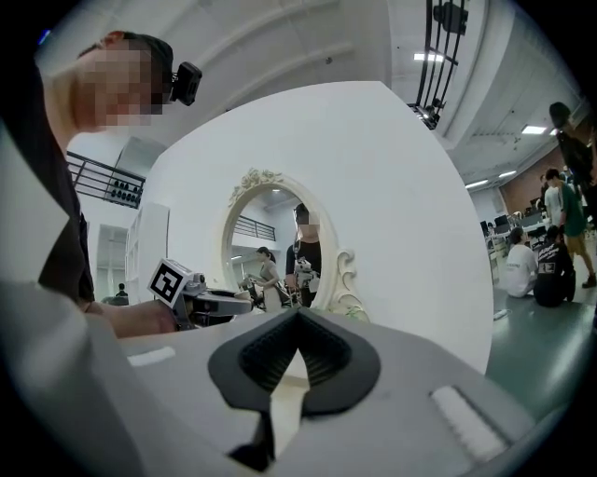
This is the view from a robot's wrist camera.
[request] Work out whether the point at (179,252) or the point at (346,150) is the more distant one.
[reply] The point at (179,252).
